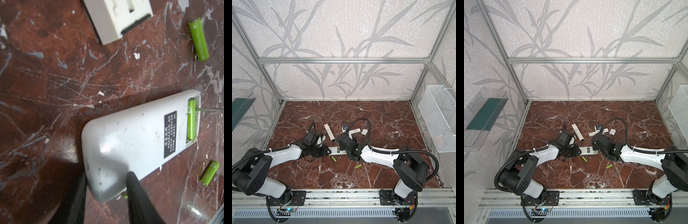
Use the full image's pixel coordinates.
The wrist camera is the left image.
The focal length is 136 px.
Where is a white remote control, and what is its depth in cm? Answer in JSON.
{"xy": [133, 141], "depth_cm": 9.3}
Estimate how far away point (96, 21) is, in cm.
7.7
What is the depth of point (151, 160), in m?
0.106
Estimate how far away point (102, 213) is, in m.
0.113
